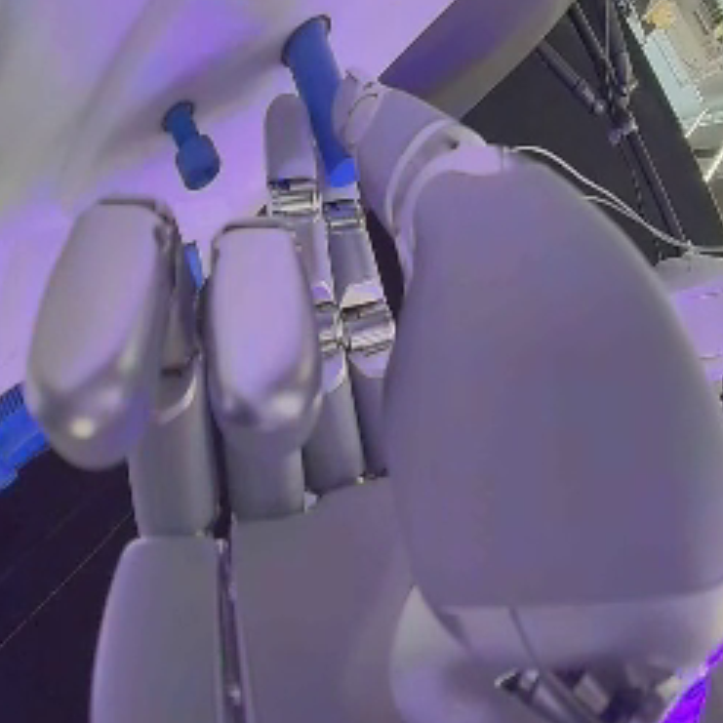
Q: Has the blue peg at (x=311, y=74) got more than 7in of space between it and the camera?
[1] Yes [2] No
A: [2]
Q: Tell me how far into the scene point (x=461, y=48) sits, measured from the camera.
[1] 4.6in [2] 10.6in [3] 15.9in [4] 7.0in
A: [2]
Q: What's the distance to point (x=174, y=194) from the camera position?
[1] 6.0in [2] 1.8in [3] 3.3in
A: [1]
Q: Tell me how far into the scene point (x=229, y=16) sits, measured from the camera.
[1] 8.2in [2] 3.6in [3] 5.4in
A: [2]
